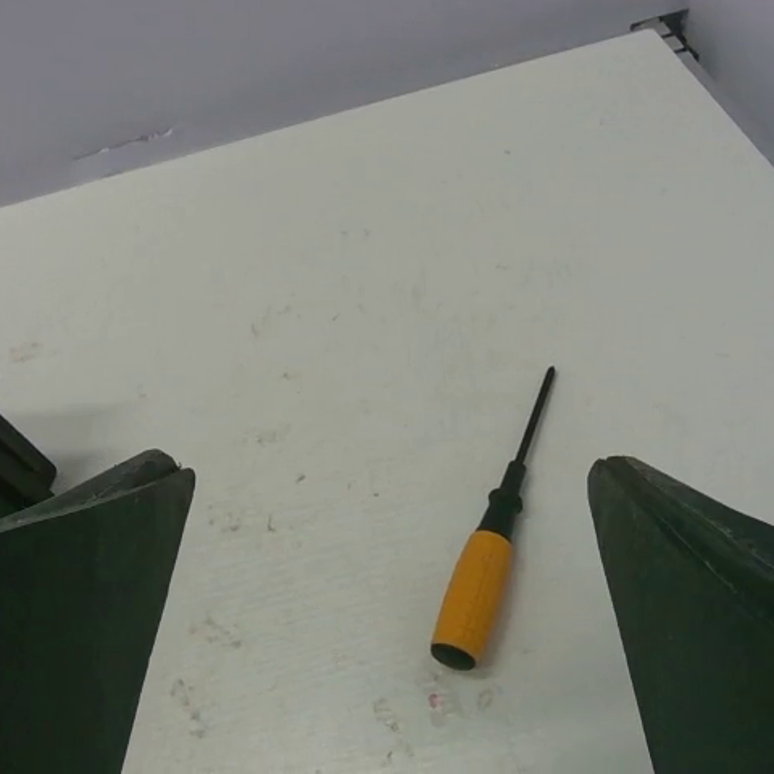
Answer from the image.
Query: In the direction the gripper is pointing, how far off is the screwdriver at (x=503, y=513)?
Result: approximately 7.2 centimetres
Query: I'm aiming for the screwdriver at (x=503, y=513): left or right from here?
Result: right
